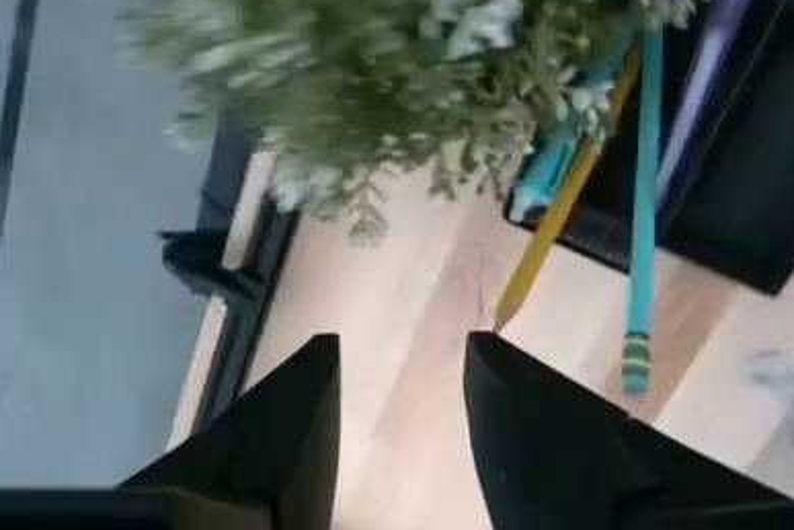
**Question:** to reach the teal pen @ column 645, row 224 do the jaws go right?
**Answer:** yes

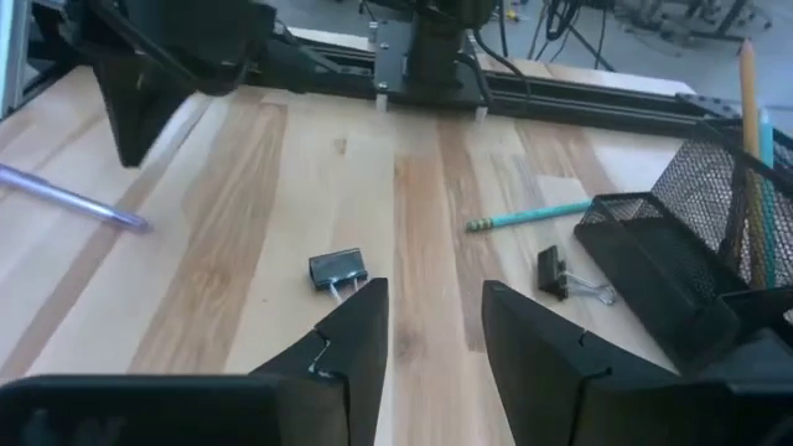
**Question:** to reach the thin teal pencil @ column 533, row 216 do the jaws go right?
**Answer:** yes

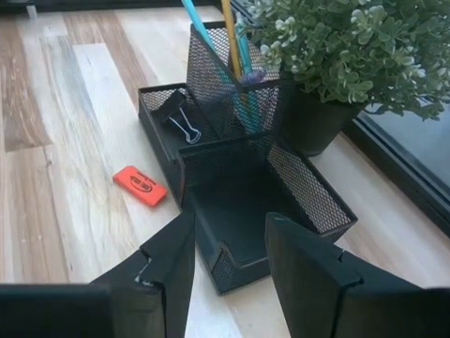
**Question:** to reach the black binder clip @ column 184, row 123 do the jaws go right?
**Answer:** no

